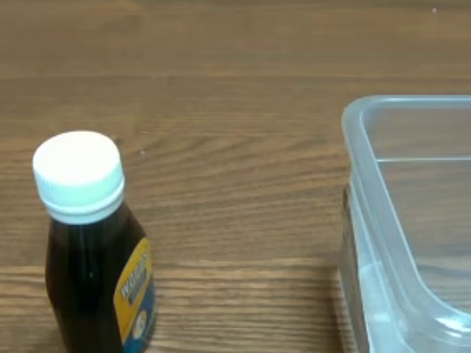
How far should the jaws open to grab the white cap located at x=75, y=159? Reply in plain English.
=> My estimate is 2.8 cm.
